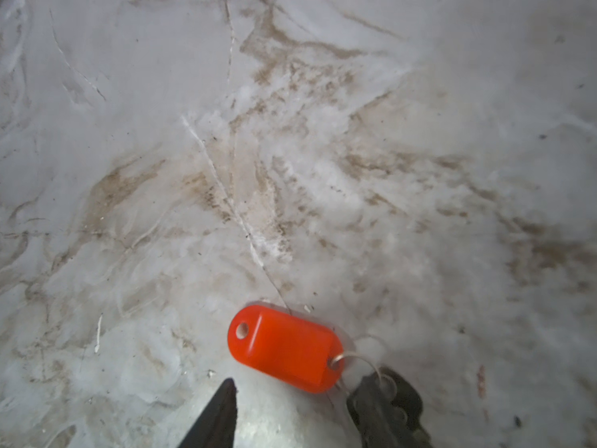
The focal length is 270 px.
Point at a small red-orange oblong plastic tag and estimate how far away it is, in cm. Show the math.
Position in the image: (286, 346)
Edge pixels: (230, 324), (342, 369)
Span in the image = √((342 - 230)² + (369 - 324)²) = 121 px
True span ≈ 4.8 cm
Distance from the camera = focal length · true span / span in the image = 270 · 4.8 / 121 = 10.7 cm
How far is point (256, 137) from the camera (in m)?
0.12
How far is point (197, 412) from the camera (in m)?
0.12
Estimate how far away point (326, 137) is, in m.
0.11
